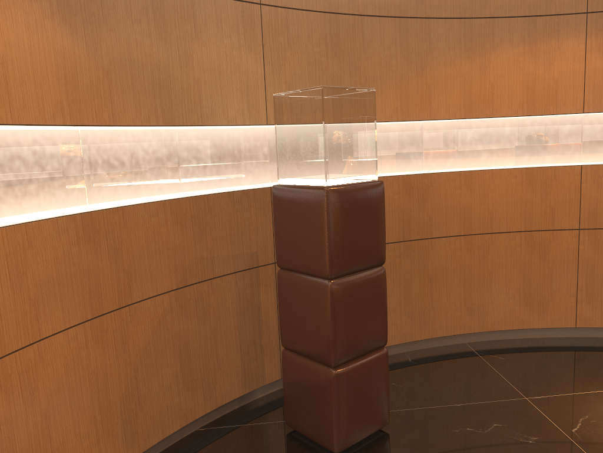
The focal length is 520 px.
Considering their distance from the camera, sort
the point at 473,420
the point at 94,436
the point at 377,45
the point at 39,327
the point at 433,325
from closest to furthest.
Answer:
the point at 39,327 < the point at 94,436 < the point at 473,420 < the point at 377,45 < the point at 433,325

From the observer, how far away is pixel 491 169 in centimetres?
416

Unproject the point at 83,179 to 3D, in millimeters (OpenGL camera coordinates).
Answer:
(-1028, 221, -2461)

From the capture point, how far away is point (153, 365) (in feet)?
9.46

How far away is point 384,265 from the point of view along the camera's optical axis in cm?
404

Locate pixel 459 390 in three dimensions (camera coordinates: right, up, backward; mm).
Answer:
(1084, -1124, -3593)

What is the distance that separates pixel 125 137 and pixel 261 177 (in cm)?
99

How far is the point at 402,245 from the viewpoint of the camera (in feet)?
13.4

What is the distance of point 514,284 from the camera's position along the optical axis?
4311 mm

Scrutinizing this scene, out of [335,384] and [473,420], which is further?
[473,420]

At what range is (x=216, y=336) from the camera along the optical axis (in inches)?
128

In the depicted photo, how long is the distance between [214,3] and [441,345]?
10.3ft

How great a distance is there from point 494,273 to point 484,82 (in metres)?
1.53

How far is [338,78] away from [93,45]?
5.70ft

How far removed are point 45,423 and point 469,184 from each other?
330 centimetres

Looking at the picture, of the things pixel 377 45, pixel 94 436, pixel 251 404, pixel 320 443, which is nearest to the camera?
pixel 94 436

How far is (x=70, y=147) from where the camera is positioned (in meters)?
2.39

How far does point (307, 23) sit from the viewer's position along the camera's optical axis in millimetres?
3502

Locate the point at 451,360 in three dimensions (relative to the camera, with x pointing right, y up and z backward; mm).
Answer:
(1169, -1045, -4072)

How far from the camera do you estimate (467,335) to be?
14.4 ft

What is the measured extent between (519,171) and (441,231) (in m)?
0.79

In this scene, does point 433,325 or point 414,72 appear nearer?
point 414,72
